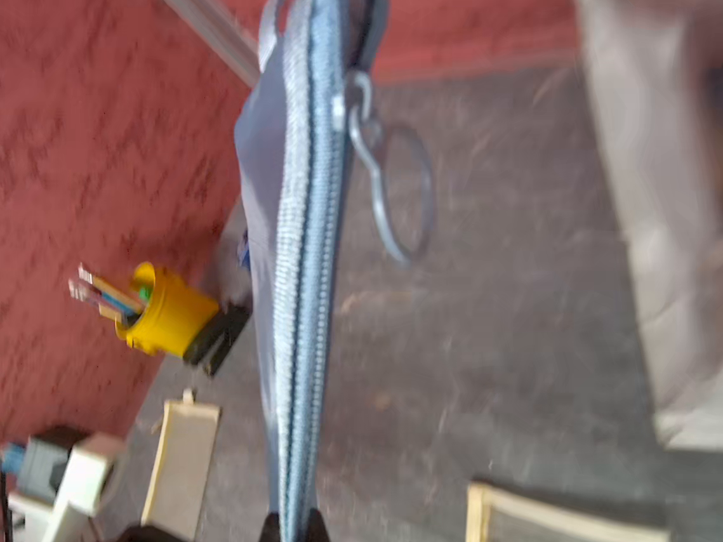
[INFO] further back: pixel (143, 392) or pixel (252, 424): Pixel (143, 392)
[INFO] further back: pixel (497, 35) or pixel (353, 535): Pixel (497, 35)
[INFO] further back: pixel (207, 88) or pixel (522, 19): Pixel (207, 88)
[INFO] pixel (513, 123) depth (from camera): 0.463 m
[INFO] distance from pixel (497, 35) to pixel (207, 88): 0.436 m
